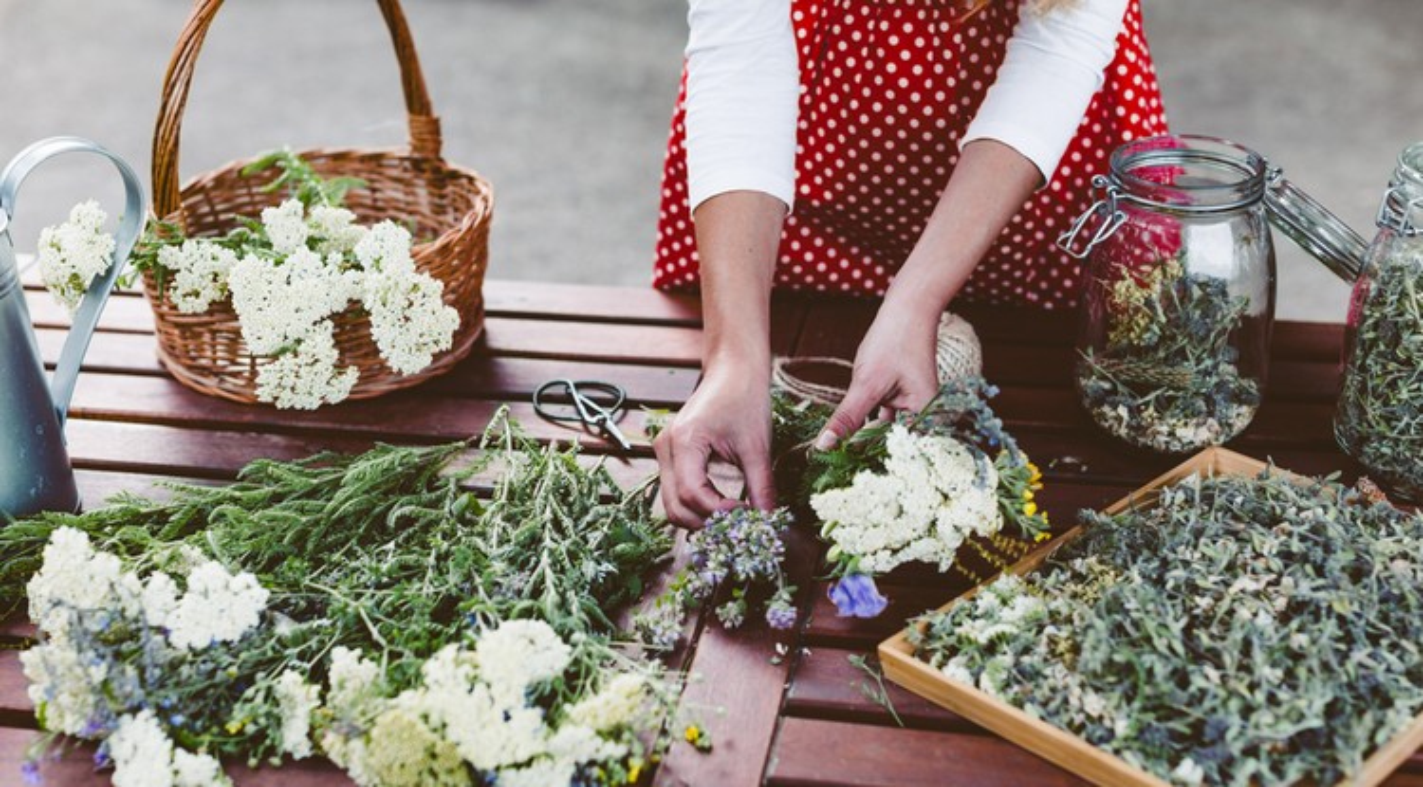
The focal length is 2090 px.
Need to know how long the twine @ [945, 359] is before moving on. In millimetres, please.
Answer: 147
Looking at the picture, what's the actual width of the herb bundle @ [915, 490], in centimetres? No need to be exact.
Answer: 14
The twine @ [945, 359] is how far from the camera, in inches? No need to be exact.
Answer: 57
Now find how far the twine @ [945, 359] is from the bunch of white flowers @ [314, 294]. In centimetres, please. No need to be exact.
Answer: 43
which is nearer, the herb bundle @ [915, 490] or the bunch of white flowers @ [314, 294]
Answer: herb bundle
